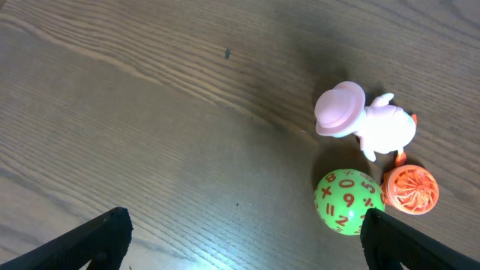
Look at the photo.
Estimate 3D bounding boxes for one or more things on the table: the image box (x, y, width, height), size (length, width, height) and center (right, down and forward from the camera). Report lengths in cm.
- pink toy figure: [314, 82, 102, 79], [10.2, 7.1, 5.6], [13.4, -1.4, 27.2] cm

